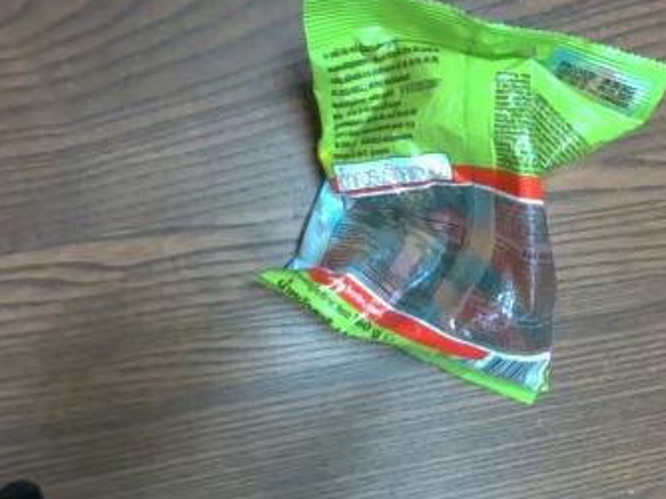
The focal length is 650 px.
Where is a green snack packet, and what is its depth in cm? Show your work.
Pixel: (465, 100)
Endpoints: (371, 339), (492, 22)
Span in pixels = sqrt((492 - 371)**2 + (339 - 22)**2) = 339 px
True span ~ 12.9 cm
Distance from the camera = focal length * true span / span in pixels = 650 * 12.9 / 339 = 24.7 cm
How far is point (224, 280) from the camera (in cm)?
28.4
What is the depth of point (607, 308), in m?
0.32
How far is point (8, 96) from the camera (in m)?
0.27
